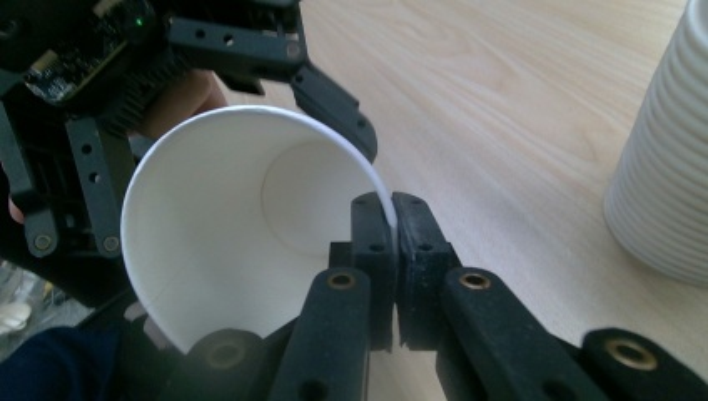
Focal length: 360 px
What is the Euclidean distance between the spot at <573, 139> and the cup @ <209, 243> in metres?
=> about 0.202m
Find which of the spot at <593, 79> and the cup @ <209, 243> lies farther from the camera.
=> the spot at <593, 79>
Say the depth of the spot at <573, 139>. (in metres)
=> about 0.208m
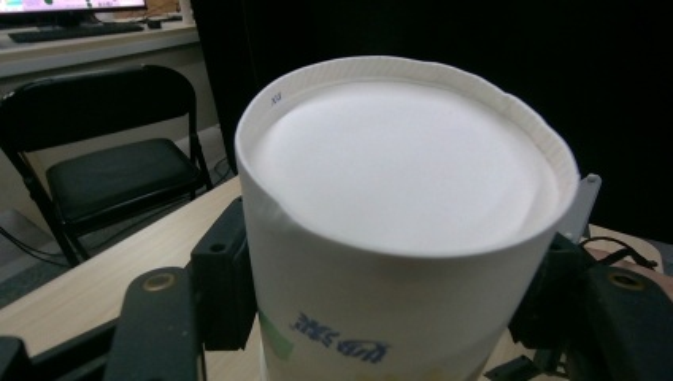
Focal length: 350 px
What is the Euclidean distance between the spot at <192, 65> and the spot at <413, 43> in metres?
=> about 1.328m
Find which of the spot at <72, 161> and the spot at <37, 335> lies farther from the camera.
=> the spot at <72, 161>
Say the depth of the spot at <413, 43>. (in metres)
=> about 0.762m
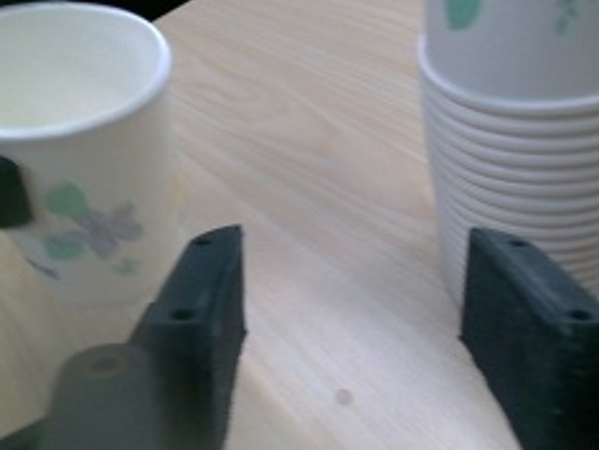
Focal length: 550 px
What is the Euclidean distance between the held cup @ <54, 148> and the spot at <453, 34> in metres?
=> about 0.101m
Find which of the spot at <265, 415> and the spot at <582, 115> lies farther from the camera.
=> the spot at <265, 415>
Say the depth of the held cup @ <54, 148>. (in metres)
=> about 0.136m
